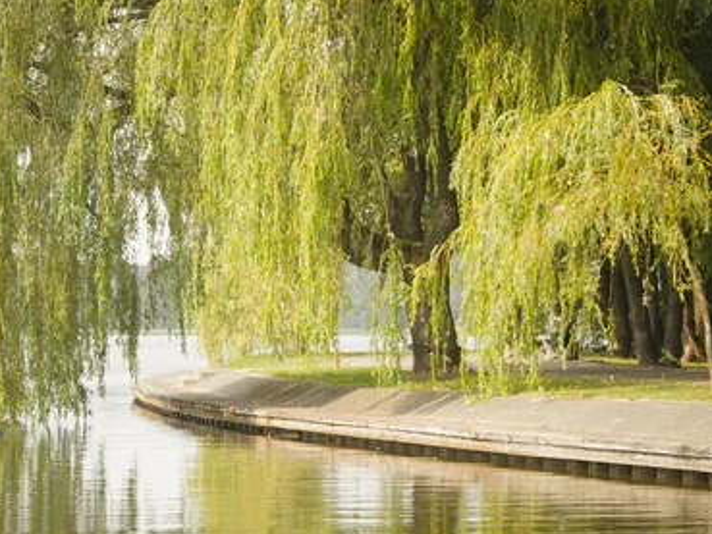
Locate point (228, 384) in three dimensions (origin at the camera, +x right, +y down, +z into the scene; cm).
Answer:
(-288, 266, 4183)

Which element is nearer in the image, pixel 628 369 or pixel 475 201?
pixel 475 201

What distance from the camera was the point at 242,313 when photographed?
52.0 m

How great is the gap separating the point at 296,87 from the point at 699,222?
5.99m

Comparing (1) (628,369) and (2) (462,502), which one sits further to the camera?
(1) (628,369)

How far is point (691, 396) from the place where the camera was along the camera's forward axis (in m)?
24.7

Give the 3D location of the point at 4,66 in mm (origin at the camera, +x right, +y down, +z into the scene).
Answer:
(-5141, -2938, 27152)

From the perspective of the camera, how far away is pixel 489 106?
2578cm

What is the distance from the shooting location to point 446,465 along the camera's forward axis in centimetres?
2404

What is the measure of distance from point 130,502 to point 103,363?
948 centimetres

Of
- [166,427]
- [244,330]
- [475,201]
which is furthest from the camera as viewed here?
[244,330]

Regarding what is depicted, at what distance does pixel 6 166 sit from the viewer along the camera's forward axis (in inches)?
1069

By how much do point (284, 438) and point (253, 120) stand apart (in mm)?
6964

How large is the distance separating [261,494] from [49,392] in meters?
8.23

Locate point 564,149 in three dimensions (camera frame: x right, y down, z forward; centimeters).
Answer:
(272, -154, 2436)

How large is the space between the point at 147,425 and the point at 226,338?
18039 millimetres

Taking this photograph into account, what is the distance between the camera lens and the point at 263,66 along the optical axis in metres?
25.9

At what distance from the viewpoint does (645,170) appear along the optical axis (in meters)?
24.5

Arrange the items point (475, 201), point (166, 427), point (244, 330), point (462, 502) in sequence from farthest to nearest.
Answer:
point (244, 330), point (166, 427), point (475, 201), point (462, 502)

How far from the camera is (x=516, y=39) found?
1025 inches

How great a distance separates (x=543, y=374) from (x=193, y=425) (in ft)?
24.9

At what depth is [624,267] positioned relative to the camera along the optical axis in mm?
39459

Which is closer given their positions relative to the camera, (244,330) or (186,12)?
(186,12)
